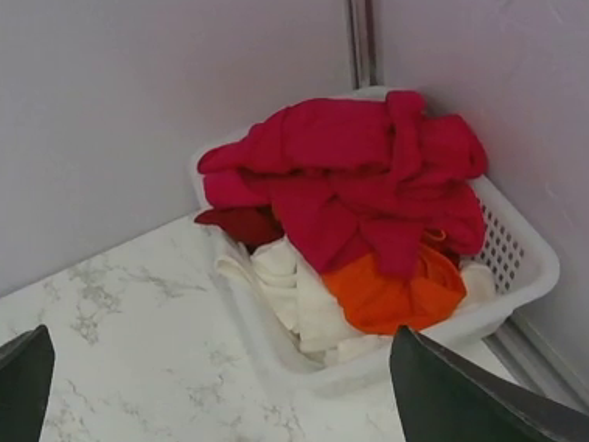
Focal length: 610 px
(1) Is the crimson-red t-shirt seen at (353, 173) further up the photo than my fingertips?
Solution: Yes.
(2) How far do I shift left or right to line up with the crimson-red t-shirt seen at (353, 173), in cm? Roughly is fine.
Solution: Should be 12 centimetres to the right.
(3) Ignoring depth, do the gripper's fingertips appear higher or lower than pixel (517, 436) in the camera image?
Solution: In the camera image, the gripper's fingertips appear higher than pixel (517, 436).
